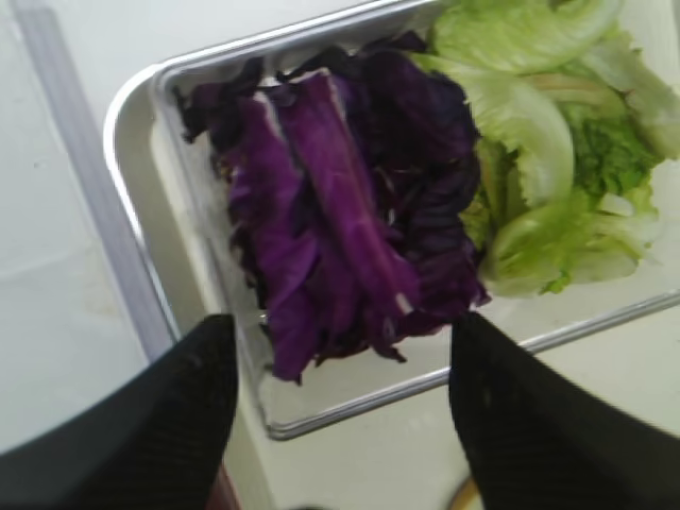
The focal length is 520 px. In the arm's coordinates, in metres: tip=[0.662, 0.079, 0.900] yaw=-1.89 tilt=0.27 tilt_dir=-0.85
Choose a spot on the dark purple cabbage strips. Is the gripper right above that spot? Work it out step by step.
Dark purple cabbage strips: at (340, 223)
Spot straight below the gripper: (313, 273)
Offset right in the image ≈ 0.009 m
Offset up in the image ≈ 0.021 m
Image right, in the arm's axes = (cos(yaw), sin(yaw)) = (cos(-1.89), sin(-1.89)) = (-0.314, -0.949)
Image up, in the arm's axes = (-sin(yaw), cos(yaw)) = (0.949, -0.314)
Move = offset right × image right + offset up × image up = 0.009 × (-0.314, -0.949) + 0.021 × (0.949, -0.314) = (0.017, -0.015) m
New position = tip + move = (0.662, 0.079) + (0.017, -0.015) = (0.679, 0.064) m
Distance to move = √(0.017² + (-0.015)²) = 0.023 m
Lined up (within 0.02 m)? 0.023 ≥ 0.02, so no
